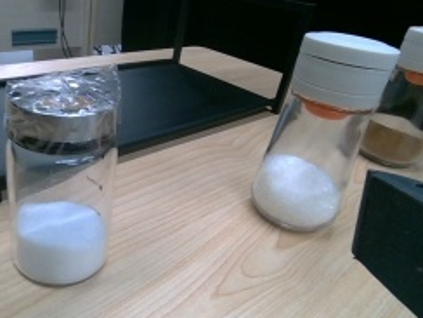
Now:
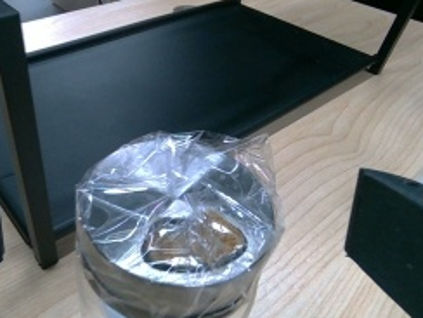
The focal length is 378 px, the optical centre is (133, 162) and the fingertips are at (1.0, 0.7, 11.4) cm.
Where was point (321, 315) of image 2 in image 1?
[192, 240]
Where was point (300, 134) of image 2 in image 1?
[206, 144]
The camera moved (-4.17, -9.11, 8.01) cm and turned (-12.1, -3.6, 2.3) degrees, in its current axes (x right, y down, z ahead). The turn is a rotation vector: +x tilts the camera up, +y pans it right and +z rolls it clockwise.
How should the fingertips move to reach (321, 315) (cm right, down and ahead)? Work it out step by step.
In image 1: (192, 240)
Lens distortion: small
With the camera's turn undone = (192, 240) rotated by (12.1, 3.6, -2.3) degrees = (217, 157)
Parallax in y = 157 - 315 = -158 px
Pixels from centre = 157 - 162 = -5 px
Depth = (focal length * move down - pixels from centre * move ahead) / parallax = (378 * (-9.11) - (-5) * 8.01) / (-158) = (-3443.58 - (-40.05)) / (-158) = -3403.53 / (-158) = 21.5 cm
Right of the camera = (x - centre x) * depth / focal length = (321 - 133) * 21.5 / 378 = 10.7 cm
Down from the camera = (y - centre y) * depth / focal length = (315 - 162) * 21.5 / 378 = 8.7 cm
From the fingertips = (right, down, depth) - fingertips = (10.7, 8.7, 21.5) - (1.0, 0.7, 11.4) = (9.7, 8.0, 10.1) cm
Between the fingers? no
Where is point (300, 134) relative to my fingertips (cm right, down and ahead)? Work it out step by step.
In image 1: (206, 144)
Lens distortion: small
With the camera's turn undone = (206, 144) rotated by (12.1, 3.6, -2.3) degrees = (232, 57)
Parallax in y = 57 - 134 = -77 px
Pixels from centre = 57 - 162 = -105 px
Depth = (focal length * move down - pixels from centre * move ahead) / parallax = (378 * (-9.11) - (-105) * 8.01) / (-77) = (-3443.58 - (-841.05)) / (-77) = -2602.53 / (-77) = 33.8 cm
Right of the camera = (x - centre x) * depth / focal length = (300 - 133) * 33.8 / 378 = 14.9 cm
Down from the camera = (y - centre y) * depth / focal length = (134 - 162) * 33.8 / 378 = -2.5 cm
From the fingertips = (right, down, depth) - fingertips = (14.9, -2.5, 33.8) - (1.0, 0.7, 11.4) = (13.9, -3.2, 22.4) cm
Between the fingers? no
